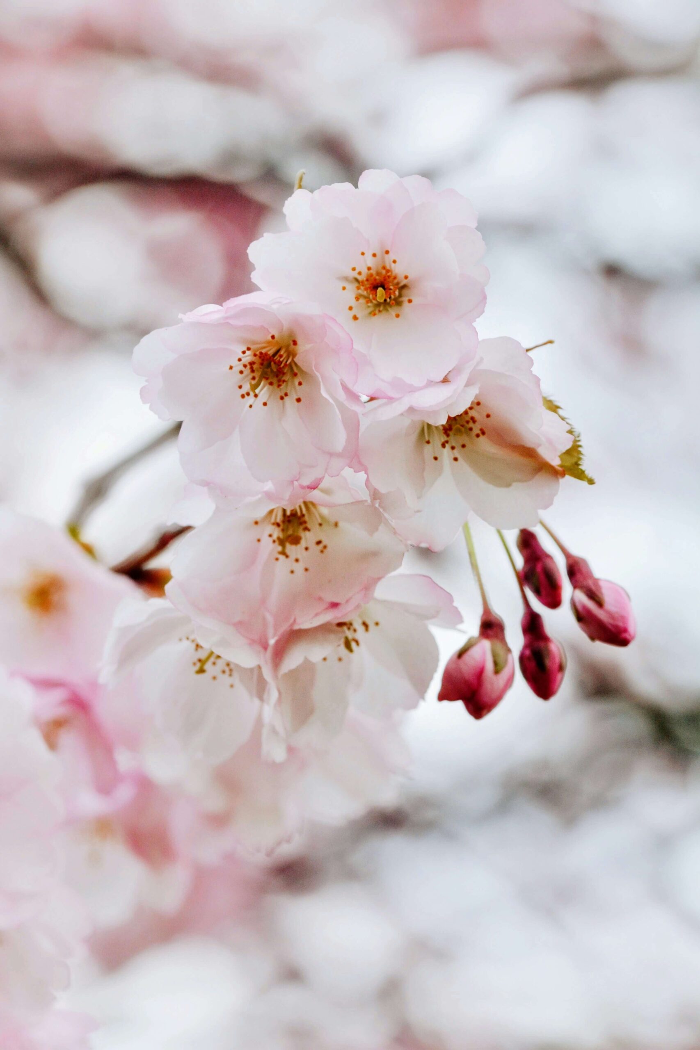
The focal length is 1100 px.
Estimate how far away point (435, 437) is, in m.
0.16
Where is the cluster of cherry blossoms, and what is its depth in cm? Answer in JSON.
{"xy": [349, 478], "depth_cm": 15.7}
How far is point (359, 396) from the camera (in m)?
0.15
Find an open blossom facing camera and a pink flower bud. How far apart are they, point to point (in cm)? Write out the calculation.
Open blossom facing camera: at (284, 563), depth ≈ 16.0 cm
Pink flower bud: at (480, 669), depth ≈ 17.1 cm
Difference in the image plane ≈ 3.4 cm
Depth difference = 17.1 - 16.0 = 1.1 cm
Straight-line distance = √(difference in the image plane² + depth difference²) = √(3.4² + 1.1²) = 3.6 cm
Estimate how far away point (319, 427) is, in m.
0.15
